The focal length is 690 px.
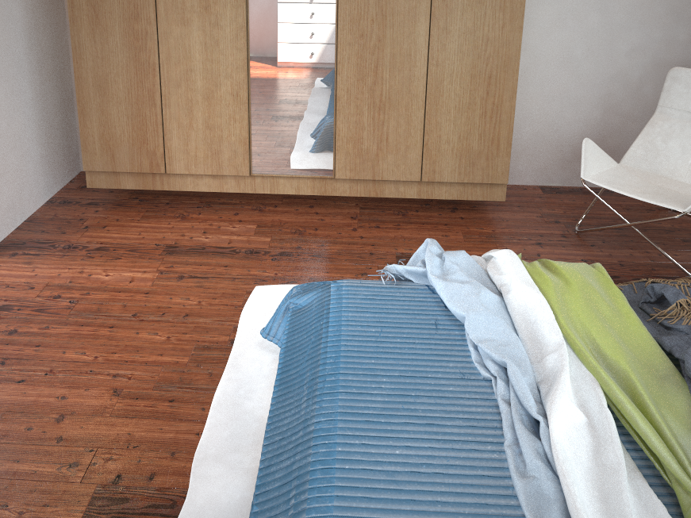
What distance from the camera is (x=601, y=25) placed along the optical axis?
3.72m

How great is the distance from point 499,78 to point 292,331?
1730 millimetres

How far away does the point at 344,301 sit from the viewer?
232cm

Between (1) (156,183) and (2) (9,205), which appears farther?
(1) (156,183)

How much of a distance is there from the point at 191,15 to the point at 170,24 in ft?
0.39

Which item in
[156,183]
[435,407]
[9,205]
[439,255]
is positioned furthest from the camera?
[156,183]

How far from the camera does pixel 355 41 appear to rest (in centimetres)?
321

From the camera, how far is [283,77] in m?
3.31

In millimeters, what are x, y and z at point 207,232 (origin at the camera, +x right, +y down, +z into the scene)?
(-686, -129, 3453)

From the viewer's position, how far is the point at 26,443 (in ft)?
7.02

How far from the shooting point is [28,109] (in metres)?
3.43

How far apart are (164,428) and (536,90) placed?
2.77m

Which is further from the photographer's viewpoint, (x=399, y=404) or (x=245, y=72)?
(x=245, y=72)

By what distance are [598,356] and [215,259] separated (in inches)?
70.5

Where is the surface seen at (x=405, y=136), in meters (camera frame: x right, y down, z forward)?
(0.30, -0.61, 3.42)

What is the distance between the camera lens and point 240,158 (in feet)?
11.5

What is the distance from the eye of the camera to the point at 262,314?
2768 millimetres

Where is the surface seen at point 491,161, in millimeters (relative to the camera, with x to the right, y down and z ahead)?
(733, -488, 3470)

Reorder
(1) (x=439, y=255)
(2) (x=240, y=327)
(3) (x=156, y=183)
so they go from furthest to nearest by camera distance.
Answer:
(3) (x=156, y=183) → (2) (x=240, y=327) → (1) (x=439, y=255)

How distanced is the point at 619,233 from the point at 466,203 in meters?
0.79

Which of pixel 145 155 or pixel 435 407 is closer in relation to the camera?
pixel 435 407

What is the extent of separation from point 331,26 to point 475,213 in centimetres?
128

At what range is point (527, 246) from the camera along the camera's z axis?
3.41 meters
